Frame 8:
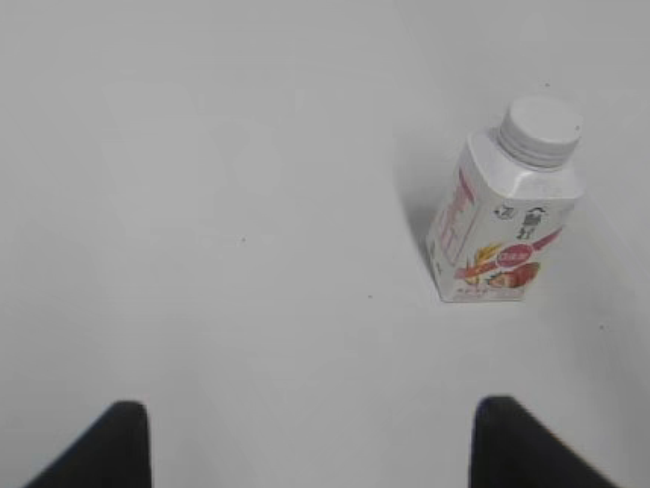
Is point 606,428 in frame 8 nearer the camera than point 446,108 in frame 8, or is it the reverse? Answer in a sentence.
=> Point 606,428 in frame 8 is closer to the camera.
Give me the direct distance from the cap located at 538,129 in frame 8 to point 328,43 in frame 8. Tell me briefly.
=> Close to 0.283 m.
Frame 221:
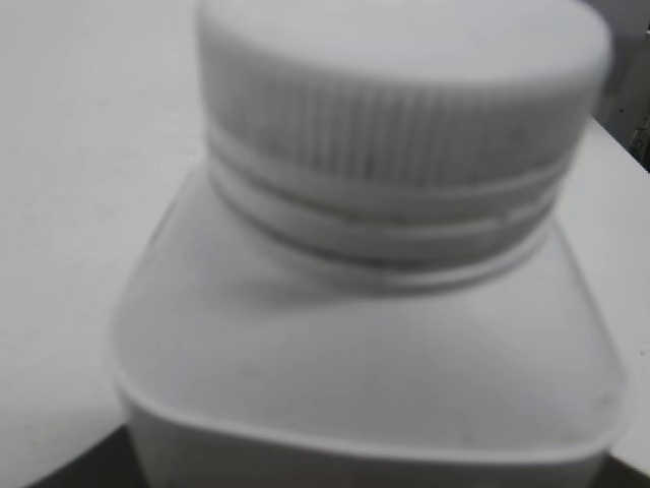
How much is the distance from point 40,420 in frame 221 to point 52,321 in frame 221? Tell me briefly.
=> 0.033 m
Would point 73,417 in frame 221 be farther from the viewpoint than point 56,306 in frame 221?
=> no
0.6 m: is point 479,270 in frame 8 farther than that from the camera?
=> no
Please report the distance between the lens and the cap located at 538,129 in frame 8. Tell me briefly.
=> Maybe 0.395 m.
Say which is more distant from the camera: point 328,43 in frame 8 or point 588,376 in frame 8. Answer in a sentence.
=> Point 328,43 in frame 8 is further away.
